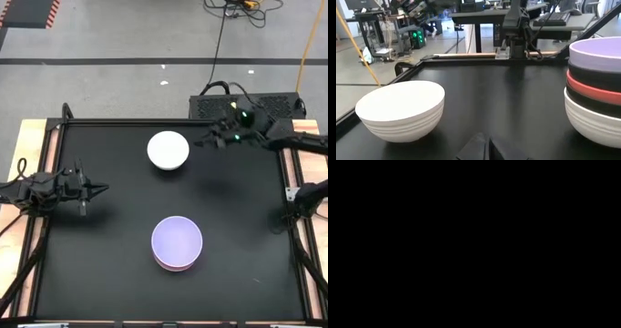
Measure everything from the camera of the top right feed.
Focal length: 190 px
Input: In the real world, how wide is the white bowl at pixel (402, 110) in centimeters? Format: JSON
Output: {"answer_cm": 12.9}
